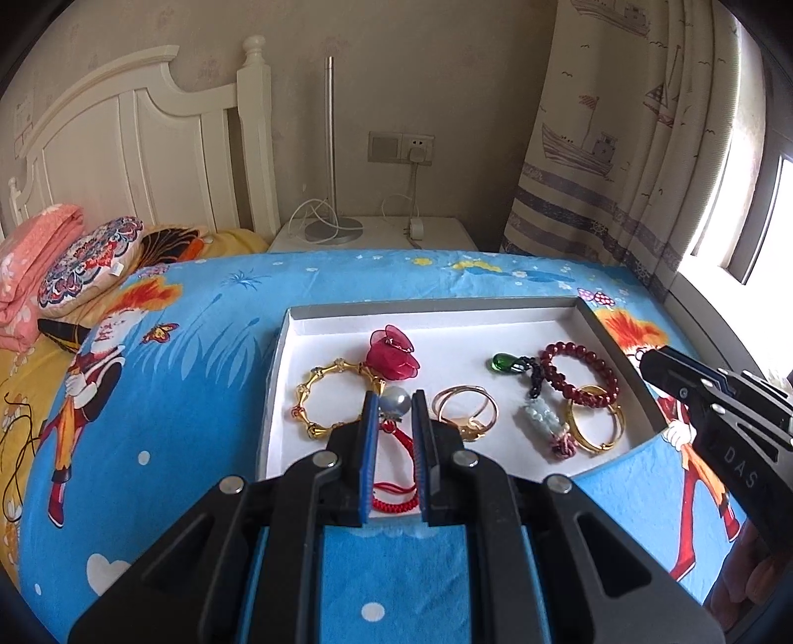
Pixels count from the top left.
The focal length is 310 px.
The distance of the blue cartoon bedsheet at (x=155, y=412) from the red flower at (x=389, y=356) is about 0.201 m.
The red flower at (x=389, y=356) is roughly 0.043 m across.
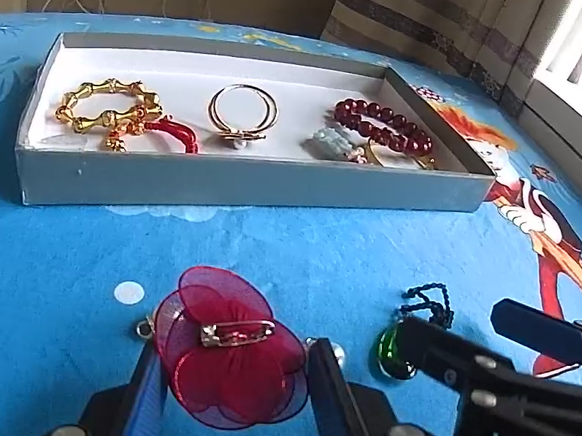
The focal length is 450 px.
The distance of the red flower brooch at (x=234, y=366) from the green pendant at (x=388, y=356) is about 0.095 m.
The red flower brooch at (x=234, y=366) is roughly 0.046 m across.
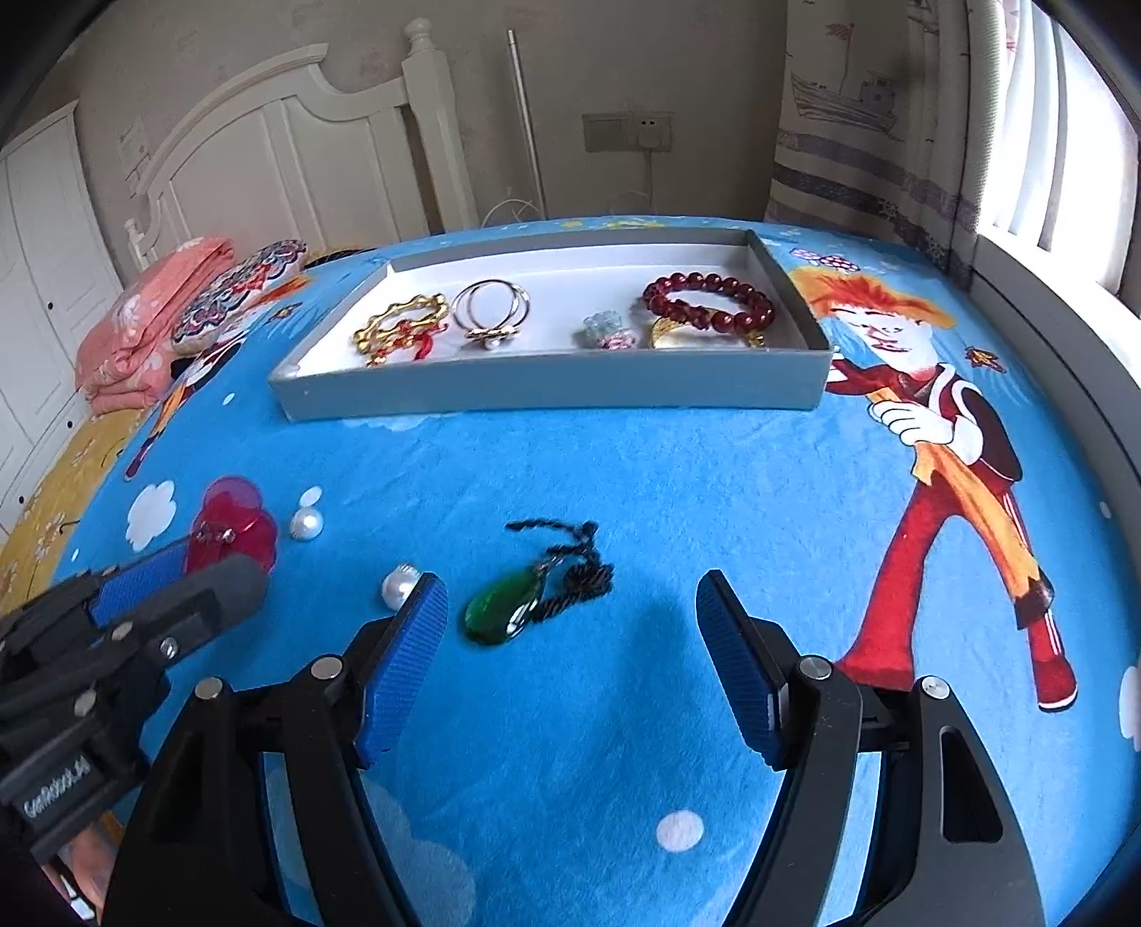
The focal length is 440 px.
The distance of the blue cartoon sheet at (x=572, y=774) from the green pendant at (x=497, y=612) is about 0.056 m.
